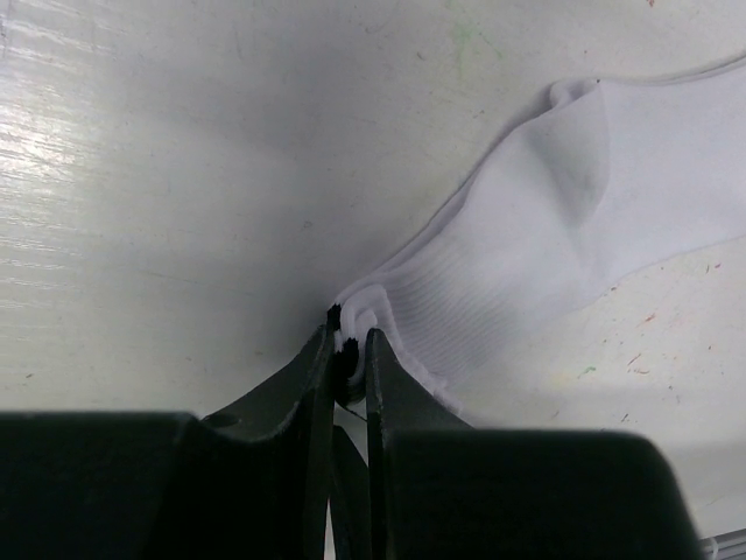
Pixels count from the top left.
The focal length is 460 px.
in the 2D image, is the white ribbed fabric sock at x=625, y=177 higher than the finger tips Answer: Yes.
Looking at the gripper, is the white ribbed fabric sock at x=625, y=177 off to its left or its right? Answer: I'd say right.
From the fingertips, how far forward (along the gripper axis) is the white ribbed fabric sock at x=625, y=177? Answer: 0.057 meters forward.
